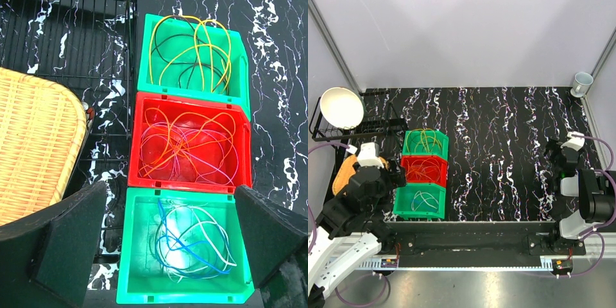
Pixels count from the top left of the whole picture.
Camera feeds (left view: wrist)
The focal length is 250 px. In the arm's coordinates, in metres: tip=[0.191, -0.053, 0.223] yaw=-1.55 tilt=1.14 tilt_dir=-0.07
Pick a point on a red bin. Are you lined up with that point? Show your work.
Red bin: at (243, 154)
Where the gripper would land if lowered vertically: (143, 208)
Offset right in the image ≈ 0.137 m
Offset up in the image ≈ 0.076 m
Image right, in the arm's axes = (cos(yaw), sin(yaw)) = (cos(-1.55), sin(-1.55)) = (0.021, -1.000)
Image up, in the arm's axes = (-sin(yaw), cos(yaw)) = (1.000, 0.021)
Move = offset right × image right + offset up × image up = 0.137 × (0.021, -1.000) + 0.076 × (1.000, 0.021) = (0.079, -0.135) m
New position = tip + move = (0.191, -0.053) + (0.079, -0.135) = (0.270, -0.188) m
Length of the move = √(0.079² + (-0.135)²) = 0.156 m
Lined up (within 0.02 m)? 0.156 ≥ 0.02, so no
